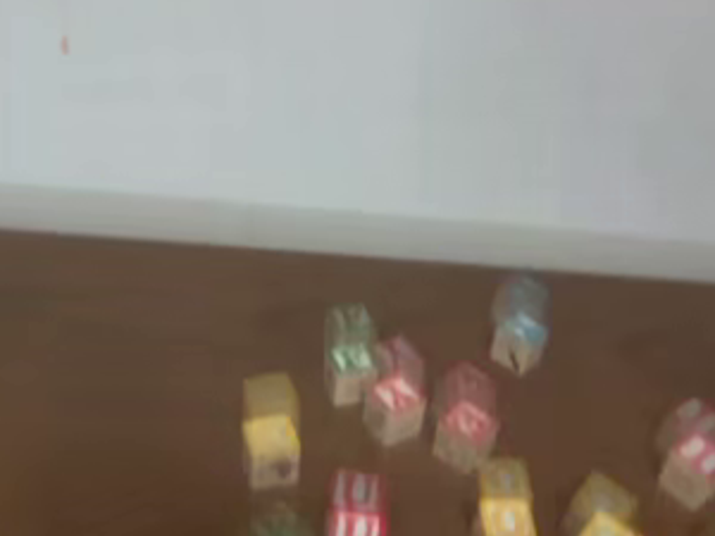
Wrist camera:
**width check, the block at [465, 396] vs 1.9cm: is it wider
Answer yes or no.**
yes

**Let me check the distance from the block at [465, 396] to the red-faced cube at [692, 475]. A rough figure will do.**
about 15cm

